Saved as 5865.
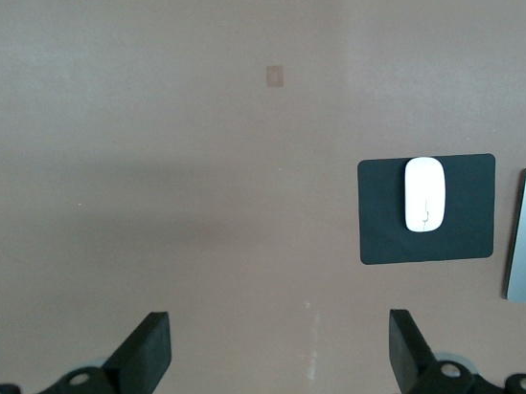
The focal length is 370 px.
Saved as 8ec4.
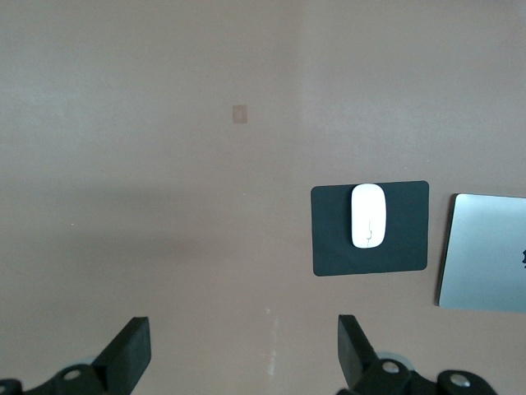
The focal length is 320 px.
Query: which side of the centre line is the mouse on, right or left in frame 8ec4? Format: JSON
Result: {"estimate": "right"}
